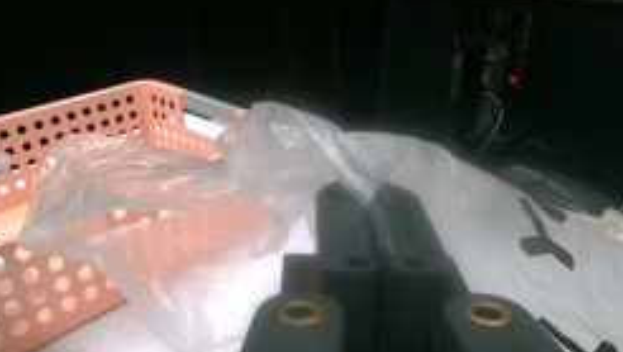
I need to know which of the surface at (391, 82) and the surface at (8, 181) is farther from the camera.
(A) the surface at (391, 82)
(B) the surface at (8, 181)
(A) the surface at (391, 82)
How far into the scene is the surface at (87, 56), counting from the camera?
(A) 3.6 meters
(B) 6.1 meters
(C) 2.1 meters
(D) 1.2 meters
(D) 1.2 meters
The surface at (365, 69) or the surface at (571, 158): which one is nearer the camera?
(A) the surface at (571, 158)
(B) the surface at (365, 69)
(B) the surface at (365, 69)
